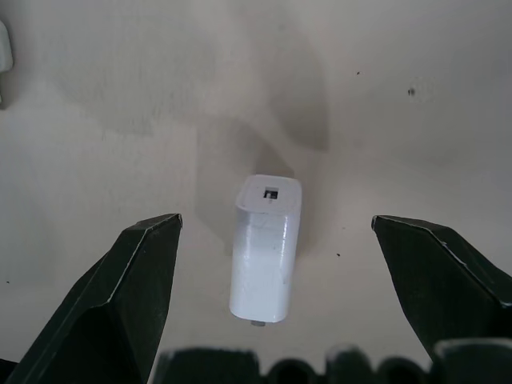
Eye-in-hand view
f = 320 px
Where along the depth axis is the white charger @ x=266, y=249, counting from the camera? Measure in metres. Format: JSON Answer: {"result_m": 0.116}
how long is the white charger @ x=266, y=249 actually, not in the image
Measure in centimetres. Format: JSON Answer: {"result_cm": 5.8}
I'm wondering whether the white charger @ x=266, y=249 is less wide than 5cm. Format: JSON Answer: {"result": true}
